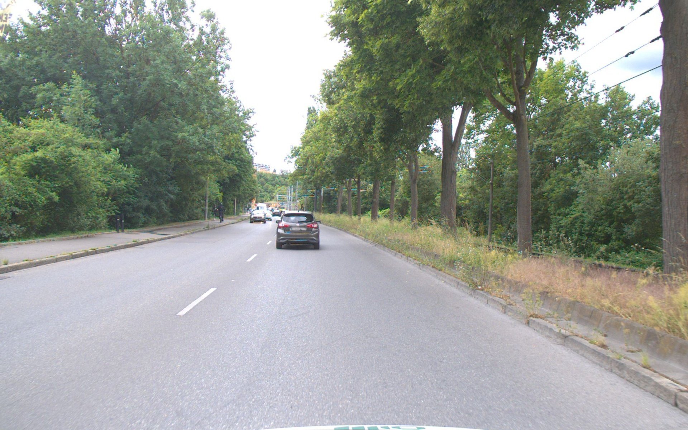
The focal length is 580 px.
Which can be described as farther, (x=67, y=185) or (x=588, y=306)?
(x=67, y=185)

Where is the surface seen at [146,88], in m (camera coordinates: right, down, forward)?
(-11.64, -6.71, 33.06)

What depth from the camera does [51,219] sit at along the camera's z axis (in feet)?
82.9

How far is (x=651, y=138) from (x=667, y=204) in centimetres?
2754

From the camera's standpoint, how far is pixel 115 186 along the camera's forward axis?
30.0m

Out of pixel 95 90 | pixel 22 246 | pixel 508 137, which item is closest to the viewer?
pixel 22 246

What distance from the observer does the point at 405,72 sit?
14799 millimetres

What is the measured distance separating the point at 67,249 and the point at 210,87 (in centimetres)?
2561

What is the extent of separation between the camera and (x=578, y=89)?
159 feet

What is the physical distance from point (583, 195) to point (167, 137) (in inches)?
1034

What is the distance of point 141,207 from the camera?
113ft

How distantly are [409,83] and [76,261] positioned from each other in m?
9.98

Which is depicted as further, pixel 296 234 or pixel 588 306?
pixel 296 234

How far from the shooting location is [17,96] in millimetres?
34084

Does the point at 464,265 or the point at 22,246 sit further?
the point at 22,246

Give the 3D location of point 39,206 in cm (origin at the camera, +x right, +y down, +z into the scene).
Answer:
(-1253, -21, 2335)

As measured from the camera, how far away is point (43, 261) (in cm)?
1467

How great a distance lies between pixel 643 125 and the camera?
39939mm

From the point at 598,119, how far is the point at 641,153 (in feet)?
27.3

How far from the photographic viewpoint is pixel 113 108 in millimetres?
34133

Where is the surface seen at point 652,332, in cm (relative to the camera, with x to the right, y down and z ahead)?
(320, 122, 611)

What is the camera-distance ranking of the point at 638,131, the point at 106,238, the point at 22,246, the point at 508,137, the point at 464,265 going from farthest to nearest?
the point at 508,137
the point at 638,131
the point at 106,238
the point at 22,246
the point at 464,265

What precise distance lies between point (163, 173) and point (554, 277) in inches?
1321
